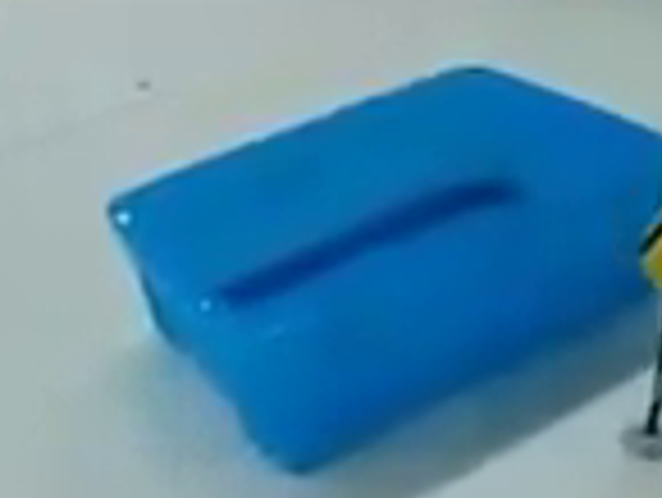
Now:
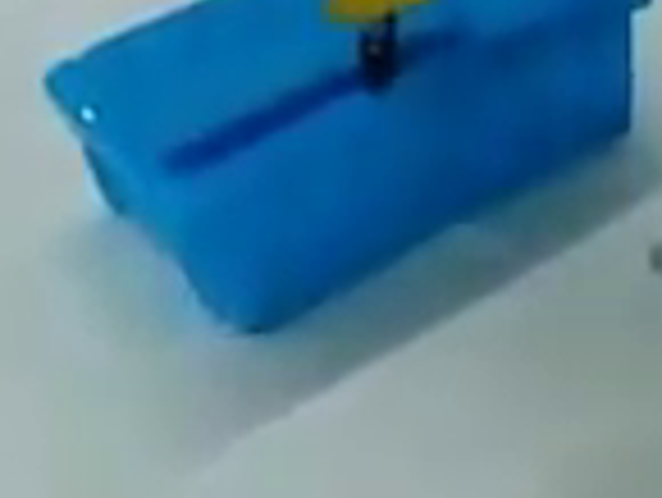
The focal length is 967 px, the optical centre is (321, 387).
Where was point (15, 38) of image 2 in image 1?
[68, 153]
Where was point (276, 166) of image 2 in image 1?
[333, 314]
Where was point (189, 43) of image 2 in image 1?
[247, 180]
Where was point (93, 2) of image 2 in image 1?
[146, 123]
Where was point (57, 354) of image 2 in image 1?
[104, 472]
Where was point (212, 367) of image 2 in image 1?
out of view
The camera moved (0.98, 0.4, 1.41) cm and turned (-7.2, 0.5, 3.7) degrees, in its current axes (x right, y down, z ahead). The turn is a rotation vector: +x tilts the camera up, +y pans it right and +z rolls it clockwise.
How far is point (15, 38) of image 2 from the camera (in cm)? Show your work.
In image 1: (68, 153)
Lens distortion: too large to triangulate
Estimated depth ≈ 47.9 cm
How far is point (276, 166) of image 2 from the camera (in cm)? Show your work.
In image 1: (333, 314)
Lens distortion: small
Corrected for the turn = (333, 314) rotated by (7.2, -0.5, -3.7) degrees = (316, 190)
Shift in x = 316 - 276 = 40 px
Pixels from centre = 316 - 321 = -5 px
Depth = (focal length · move right - pixels from centre · move ahead) / shift = (967 · 0.98 - (-5) · 1.41) / 40 = (947.66 - (-7.05)) / 40 = 954.71 / 40 = 23.9 cm
